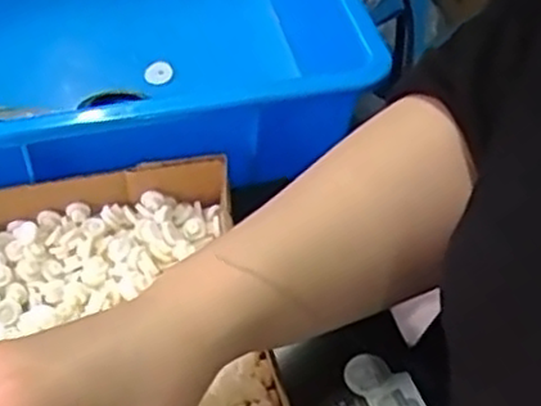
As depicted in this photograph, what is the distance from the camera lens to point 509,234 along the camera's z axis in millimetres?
431

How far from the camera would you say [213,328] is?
12.25 inches

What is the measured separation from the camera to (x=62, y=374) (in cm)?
27.0

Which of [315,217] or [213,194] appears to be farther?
[213,194]

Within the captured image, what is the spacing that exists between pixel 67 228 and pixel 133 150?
0.194 ft

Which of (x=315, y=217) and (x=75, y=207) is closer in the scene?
(x=315, y=217)

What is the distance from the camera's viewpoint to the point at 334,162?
0.389m

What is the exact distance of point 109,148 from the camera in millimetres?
420

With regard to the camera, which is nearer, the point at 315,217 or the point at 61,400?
the point at 61,400

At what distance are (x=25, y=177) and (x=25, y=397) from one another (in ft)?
0.608

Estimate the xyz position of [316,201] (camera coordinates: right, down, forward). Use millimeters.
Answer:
(20, -1, 360)

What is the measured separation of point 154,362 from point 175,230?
15.6 centimetres

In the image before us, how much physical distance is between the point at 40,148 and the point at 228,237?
0.126m

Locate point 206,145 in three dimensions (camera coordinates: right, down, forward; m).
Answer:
(-0.037, -0.032, 0.442)

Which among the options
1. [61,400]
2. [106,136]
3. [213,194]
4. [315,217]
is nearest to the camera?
[61,400]

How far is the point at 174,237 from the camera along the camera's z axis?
17.32 inches

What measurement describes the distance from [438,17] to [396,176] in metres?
1.190

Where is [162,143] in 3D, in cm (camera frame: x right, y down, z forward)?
(-6.0, -3.3, 43.0)

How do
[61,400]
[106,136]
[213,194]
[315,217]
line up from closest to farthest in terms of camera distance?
[61,400] → [315,217] → [106,136] → [213,194]

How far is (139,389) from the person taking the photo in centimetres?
28.6

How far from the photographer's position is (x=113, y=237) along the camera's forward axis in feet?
1.420

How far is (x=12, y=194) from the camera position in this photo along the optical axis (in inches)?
16.53
